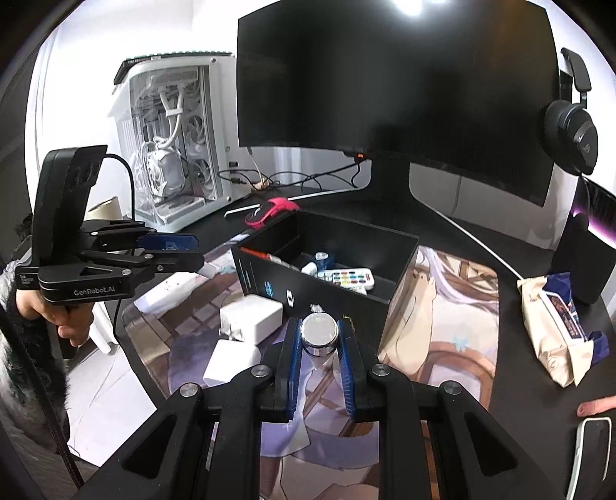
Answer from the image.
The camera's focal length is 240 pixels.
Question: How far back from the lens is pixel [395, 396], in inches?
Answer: Roughly 2.4 in.

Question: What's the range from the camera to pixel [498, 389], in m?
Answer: Roughly 0.157 m.

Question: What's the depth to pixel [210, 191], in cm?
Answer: Roughly 54.8 cm.

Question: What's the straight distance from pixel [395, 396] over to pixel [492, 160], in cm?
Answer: Roughly 34.1 cm.

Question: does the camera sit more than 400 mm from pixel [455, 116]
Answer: No.

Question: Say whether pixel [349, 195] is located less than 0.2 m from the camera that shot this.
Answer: No.

